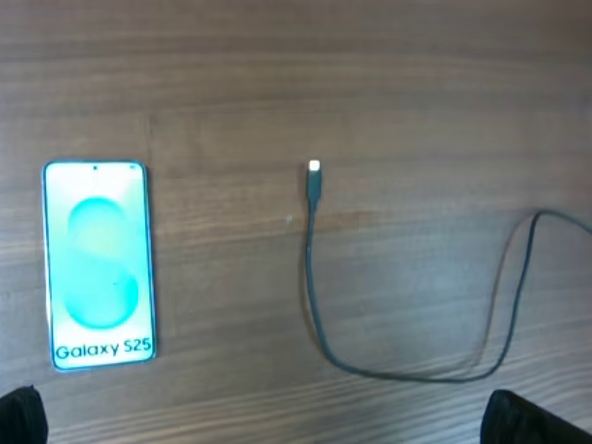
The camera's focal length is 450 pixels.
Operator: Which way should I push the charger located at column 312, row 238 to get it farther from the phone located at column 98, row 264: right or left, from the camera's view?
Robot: Right
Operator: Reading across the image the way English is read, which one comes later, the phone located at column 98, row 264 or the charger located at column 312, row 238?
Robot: The charger
